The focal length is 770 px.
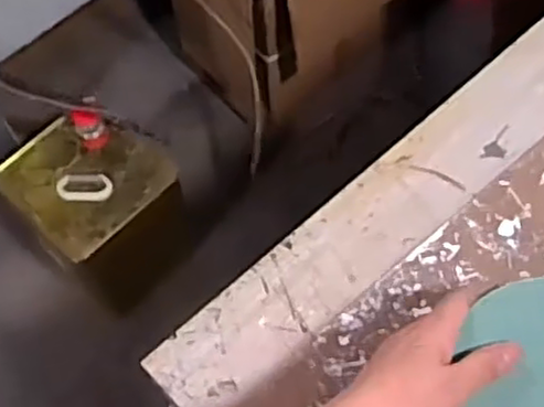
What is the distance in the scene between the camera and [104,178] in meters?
1.34

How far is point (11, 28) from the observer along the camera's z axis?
1478 millimetres

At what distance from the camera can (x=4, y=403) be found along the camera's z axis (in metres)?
1.47

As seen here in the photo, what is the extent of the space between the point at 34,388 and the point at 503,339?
1.19 meters

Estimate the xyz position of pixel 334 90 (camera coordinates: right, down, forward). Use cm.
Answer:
(12.9, -22.4, 161.5)

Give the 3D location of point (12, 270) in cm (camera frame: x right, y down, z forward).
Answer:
(-53.2, 14.1, 158.8)

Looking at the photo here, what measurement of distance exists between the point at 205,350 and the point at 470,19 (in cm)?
134.2

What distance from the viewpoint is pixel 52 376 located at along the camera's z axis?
1.47 m

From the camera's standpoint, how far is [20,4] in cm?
142.0

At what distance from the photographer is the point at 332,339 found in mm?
581

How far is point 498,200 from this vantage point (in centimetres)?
63.6

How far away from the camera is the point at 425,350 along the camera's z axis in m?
0.45

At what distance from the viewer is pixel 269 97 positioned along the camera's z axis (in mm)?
1593

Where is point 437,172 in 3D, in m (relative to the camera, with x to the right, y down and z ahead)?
(0.138, -0.024, 0.653)
